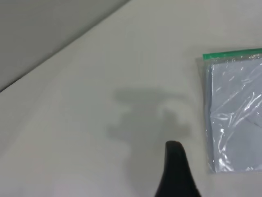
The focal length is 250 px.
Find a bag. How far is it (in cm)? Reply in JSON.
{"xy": [237, 111], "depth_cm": 49.5}
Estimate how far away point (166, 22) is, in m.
0.520
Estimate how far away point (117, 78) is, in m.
0.525
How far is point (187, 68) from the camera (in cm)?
51.2
